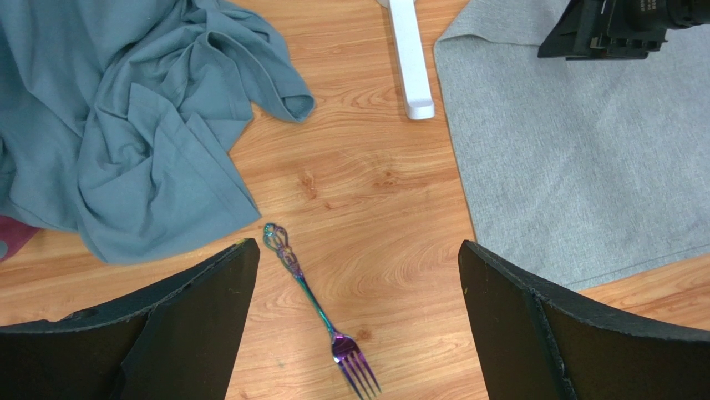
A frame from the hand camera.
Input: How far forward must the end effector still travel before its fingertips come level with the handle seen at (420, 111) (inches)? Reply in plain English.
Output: To be level with the handle seen at (420, 111), the gripper must still advance 10 inches.
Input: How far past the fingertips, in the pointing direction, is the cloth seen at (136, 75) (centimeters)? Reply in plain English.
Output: The gripper's remaining advance to be level with the cloth seen at (136, 75) is 26 centimeters.
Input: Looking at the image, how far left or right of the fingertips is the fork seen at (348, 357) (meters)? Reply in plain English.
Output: The TCP must translate sideways to align with the fork seen at (348, 357), by 0.01 meters to the left.
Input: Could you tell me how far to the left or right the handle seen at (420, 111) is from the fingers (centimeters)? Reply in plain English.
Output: Taken left-right from the claw, the handle seen at (420, 111) is located 7 centimeters to the right.
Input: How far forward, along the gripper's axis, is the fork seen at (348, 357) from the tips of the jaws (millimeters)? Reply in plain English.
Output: Looking down the gripper's axis, the fingertips are behind the fork seen at (348, 357) by 34 millimeters.
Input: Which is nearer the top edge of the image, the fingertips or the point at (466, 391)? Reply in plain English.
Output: The fingertips are nearer the top of the image than the point at (466, 391).
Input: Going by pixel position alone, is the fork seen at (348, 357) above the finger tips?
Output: No.
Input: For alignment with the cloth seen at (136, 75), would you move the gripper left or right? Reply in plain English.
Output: The cloth seen at (136, 75) lies to the gripper's left.
